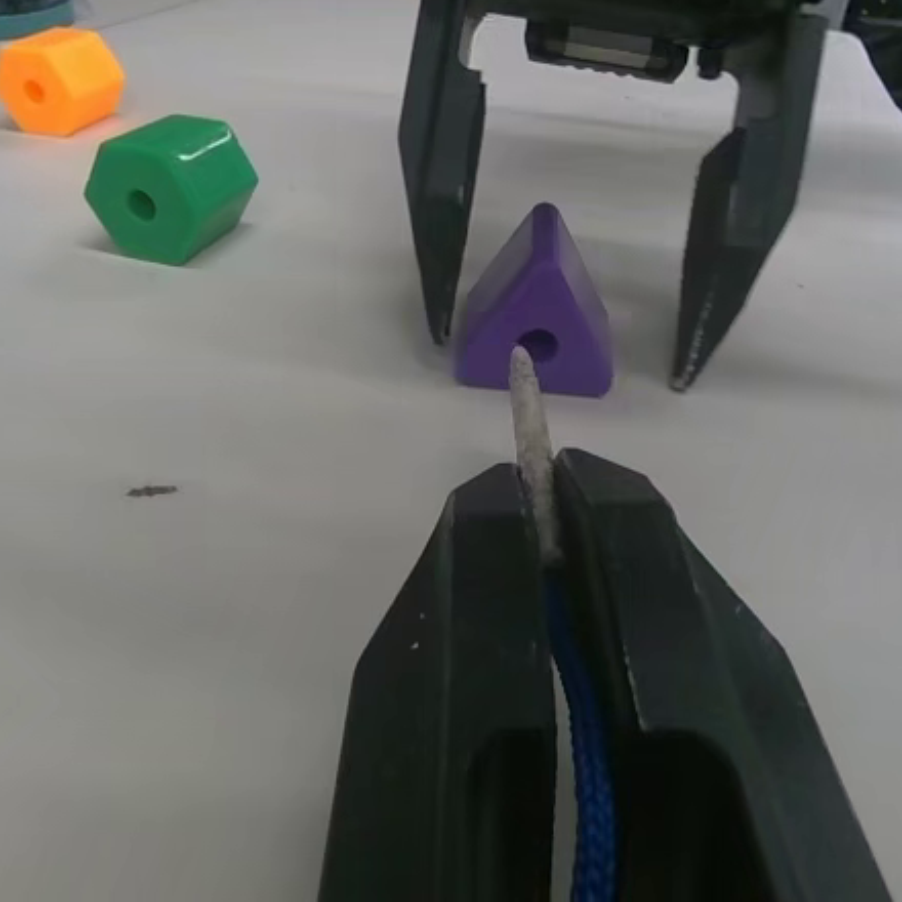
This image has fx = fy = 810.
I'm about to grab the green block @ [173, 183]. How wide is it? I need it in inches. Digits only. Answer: 1.5
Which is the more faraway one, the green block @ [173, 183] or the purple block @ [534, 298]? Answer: green block
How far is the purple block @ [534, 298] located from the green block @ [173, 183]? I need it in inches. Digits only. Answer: 3.7
